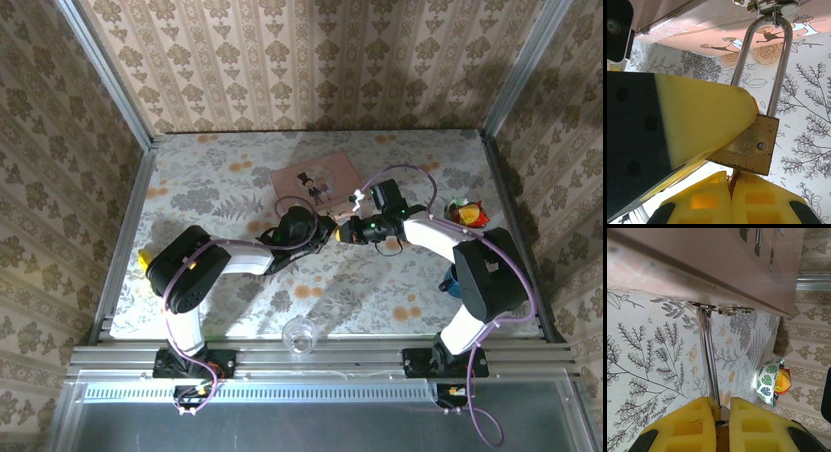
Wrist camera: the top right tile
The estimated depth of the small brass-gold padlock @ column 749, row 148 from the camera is 76mm.
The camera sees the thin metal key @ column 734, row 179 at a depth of 80mm.
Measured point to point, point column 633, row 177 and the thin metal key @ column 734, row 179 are 40mm apart.
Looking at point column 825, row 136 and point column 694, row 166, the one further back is point column 825, row 136.
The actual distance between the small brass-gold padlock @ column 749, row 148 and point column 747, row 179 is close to 15mm.
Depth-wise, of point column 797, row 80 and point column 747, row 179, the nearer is point column 747, row 179.
